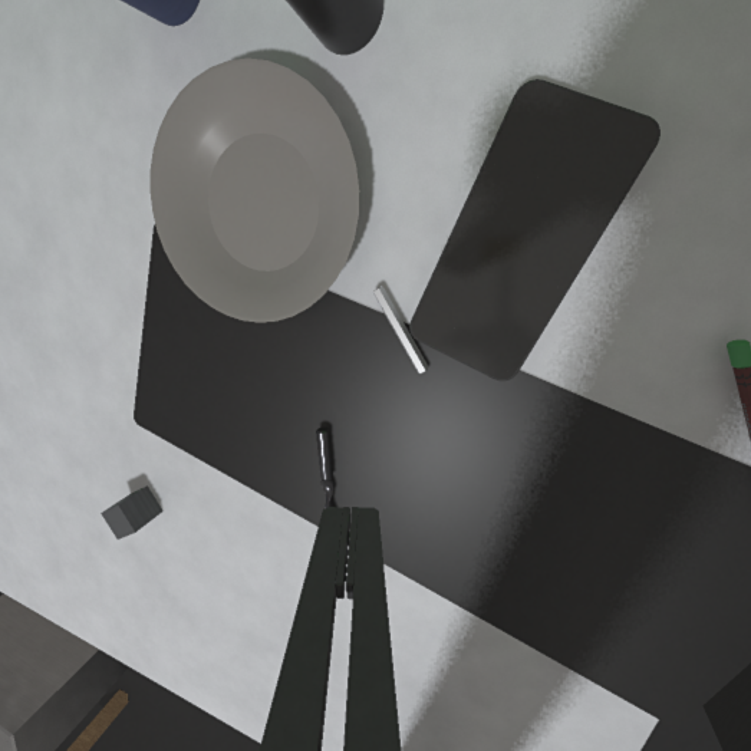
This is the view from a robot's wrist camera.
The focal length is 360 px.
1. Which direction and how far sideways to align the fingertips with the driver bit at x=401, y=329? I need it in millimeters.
right: 25
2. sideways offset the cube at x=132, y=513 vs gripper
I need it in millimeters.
left: 237
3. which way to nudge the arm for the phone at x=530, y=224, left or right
right
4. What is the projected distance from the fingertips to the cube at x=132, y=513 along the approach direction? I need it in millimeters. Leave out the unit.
162
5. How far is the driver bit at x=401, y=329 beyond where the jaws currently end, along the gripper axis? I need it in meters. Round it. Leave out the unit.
0.14
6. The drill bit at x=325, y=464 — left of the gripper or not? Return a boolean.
true
